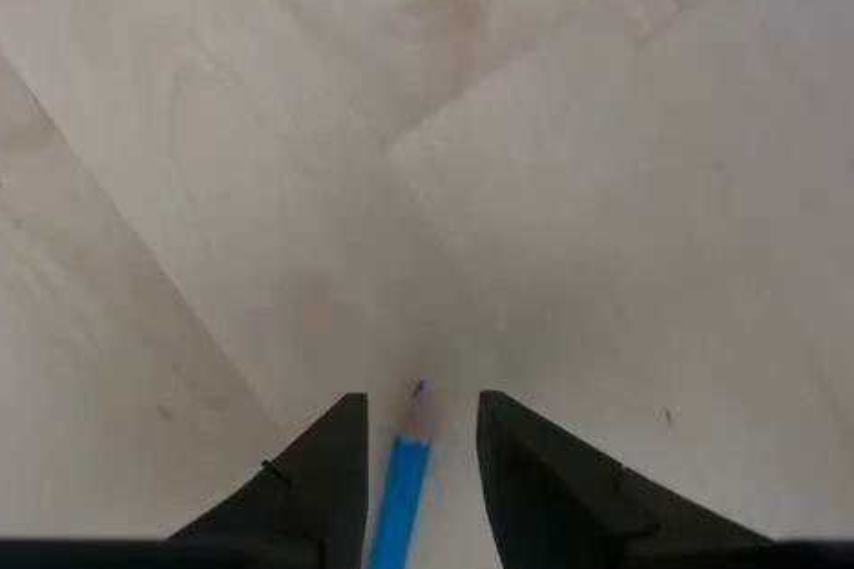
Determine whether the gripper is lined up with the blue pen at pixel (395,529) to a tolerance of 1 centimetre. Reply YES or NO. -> NO
